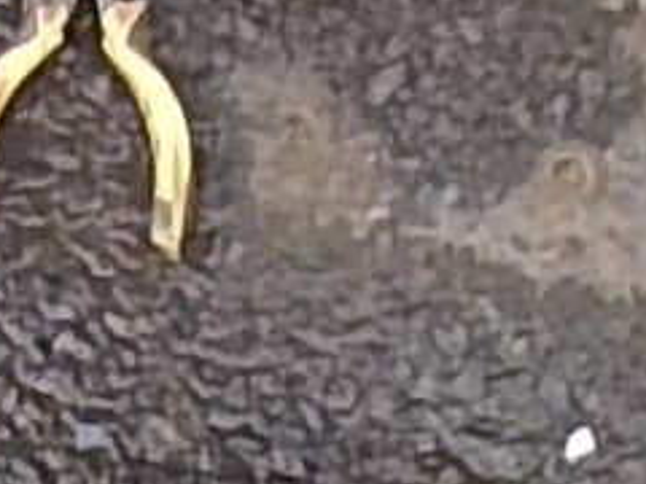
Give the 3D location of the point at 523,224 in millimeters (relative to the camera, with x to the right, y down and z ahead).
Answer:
(70, -6, 641)

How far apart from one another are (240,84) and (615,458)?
185 millimetres

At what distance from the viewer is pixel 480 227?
63.9 cm

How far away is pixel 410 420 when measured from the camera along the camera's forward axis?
606mm

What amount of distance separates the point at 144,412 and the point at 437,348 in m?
0.10

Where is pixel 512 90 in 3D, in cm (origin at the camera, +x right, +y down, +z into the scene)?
(6.8, -5.5, 66.0)

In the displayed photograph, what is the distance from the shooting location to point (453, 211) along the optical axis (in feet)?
2.10

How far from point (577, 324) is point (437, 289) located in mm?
50

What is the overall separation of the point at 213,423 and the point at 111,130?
0.371ft

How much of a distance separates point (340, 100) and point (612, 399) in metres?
0.14

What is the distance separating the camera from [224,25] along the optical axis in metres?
0.65

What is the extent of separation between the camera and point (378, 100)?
0.65 m

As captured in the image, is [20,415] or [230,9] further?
[230,9]

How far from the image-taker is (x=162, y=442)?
0.59m

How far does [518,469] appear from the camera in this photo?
60.6 centimetres

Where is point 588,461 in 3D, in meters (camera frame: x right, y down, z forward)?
(0.088, 0.074, 0.612)

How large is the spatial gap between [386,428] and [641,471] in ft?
0.29

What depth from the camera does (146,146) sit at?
2.049ft

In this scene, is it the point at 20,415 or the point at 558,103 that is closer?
the point at 20,415

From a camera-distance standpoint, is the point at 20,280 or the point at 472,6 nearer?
the point at 20,280

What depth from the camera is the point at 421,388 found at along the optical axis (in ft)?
2.01
